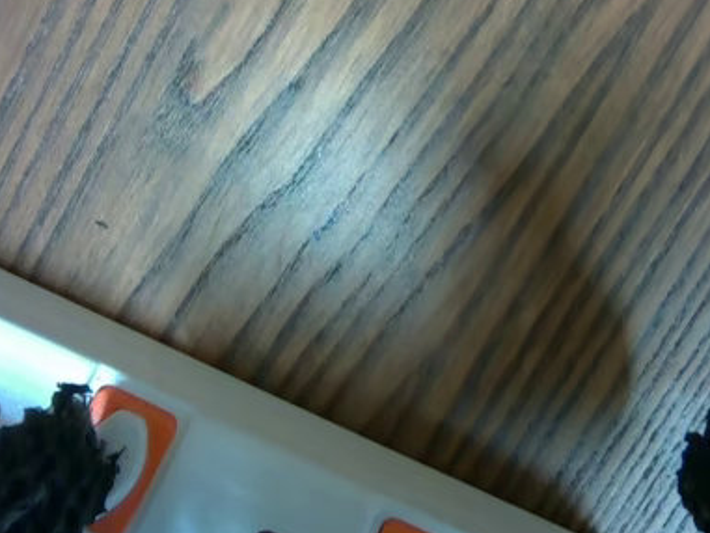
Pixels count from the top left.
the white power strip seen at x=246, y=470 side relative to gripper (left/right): left
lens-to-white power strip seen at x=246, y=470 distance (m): 0.100
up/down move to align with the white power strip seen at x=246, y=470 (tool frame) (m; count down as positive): +0.009
